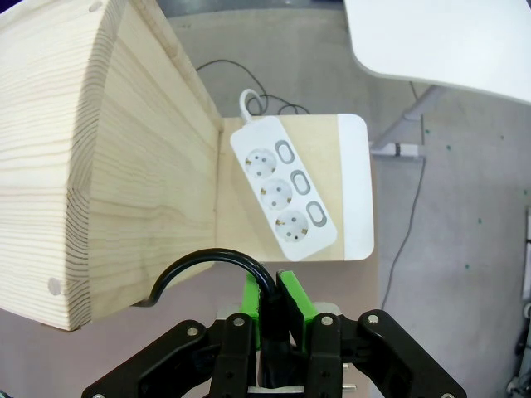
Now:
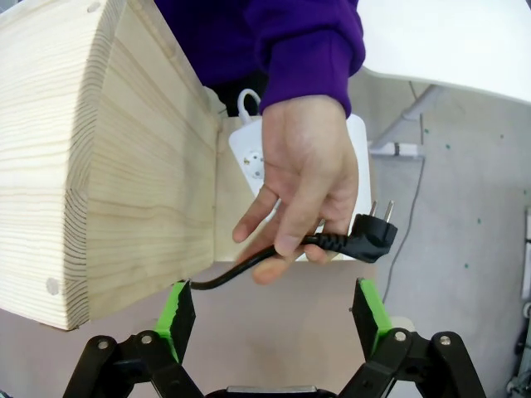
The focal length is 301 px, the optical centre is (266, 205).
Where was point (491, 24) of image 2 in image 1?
[492, 25]
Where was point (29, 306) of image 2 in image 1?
[30, 306]
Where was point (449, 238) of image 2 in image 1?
[449, 239]
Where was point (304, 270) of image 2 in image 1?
[308, 271]
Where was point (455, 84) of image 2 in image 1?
[456, 85]
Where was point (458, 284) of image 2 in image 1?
[458, 285]
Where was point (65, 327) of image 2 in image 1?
[67, 327]
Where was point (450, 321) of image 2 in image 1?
[449, 322]
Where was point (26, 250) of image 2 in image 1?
[27, 250]
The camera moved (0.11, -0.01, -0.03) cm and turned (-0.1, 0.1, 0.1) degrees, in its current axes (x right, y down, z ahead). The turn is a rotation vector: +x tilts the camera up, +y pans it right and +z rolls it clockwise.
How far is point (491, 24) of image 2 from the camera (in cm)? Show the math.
In image 1: (492, 25)
Lens distortion: too large to triangulate
Depth ≈ 46.0 cm
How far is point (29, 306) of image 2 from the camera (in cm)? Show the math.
In image 1: (30, 306)
Lens distortion: too large to triangulate
Depth ≈ 9.9 cm
